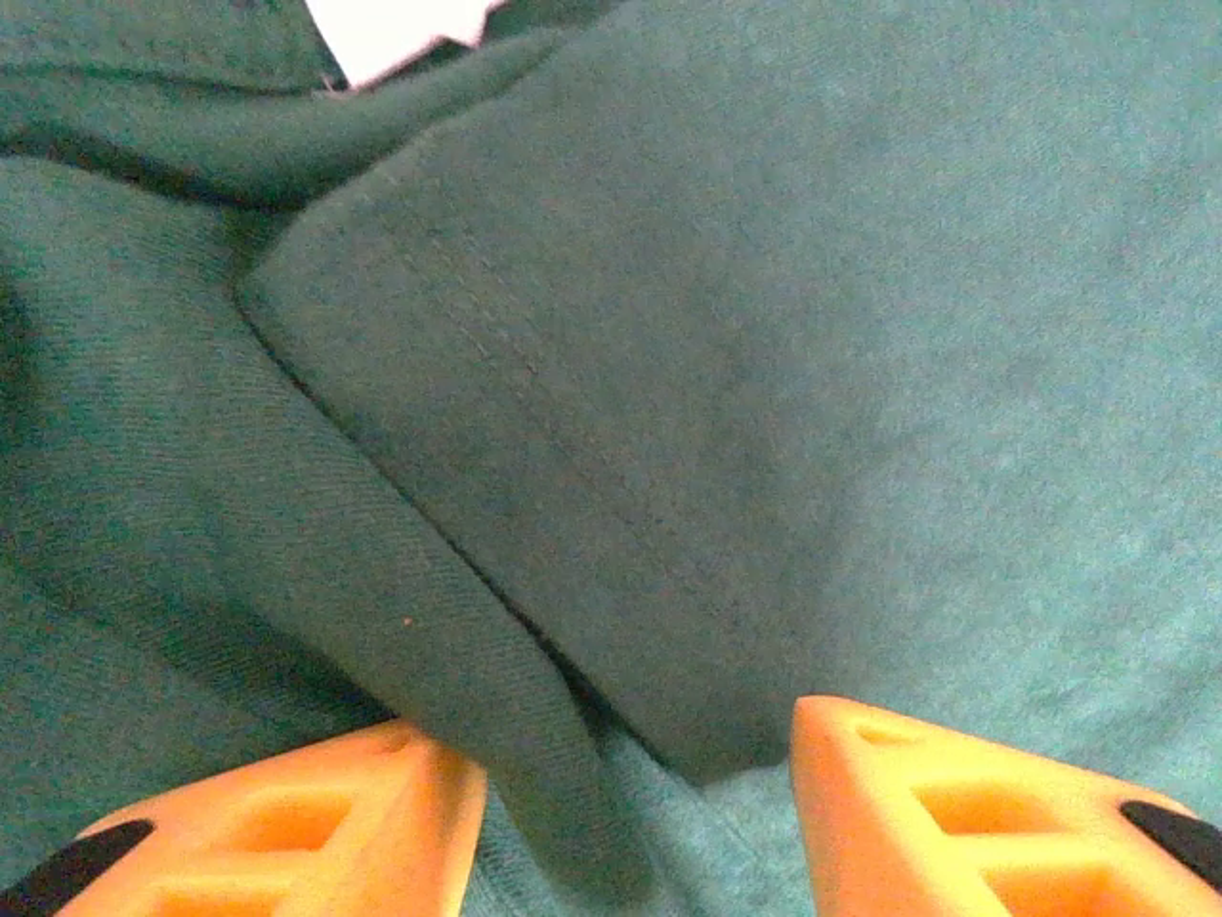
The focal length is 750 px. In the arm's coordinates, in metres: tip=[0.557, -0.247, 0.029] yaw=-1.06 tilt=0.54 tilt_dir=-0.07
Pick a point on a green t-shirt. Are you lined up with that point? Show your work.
Green t-shirt: pixel (764, 383)
Going straight down, the gripper lands at: (631, 731)
Error right in the picture ≈ 0.019 m
Error up in the picture ≈ 0.044 m
Picture right, in the arm's axes = (cos(yaw), sin(yaw)) = (cos(-1.06), sin(-1.06)) = (0.489, -0.872)
Picture up, in the arm's axes = (-sin(yaw), cos(yaw)) = (0.872, 0.489)
Move = error right × picture right + error up × picture up = 0.019 × (0.489, -0.872) + 0.044 × (0.872, 0.489) = (0.048, 0.005) m
Goal = tip + move = (0.557, -0.247) + (0.048, 0.005) = (0.605, -0.242) m
Distance to move = √(0.048² + 0.005²) = 0.048 m
Lined up (within 0.02 m)? 0.048 ≥ 0.02, so no
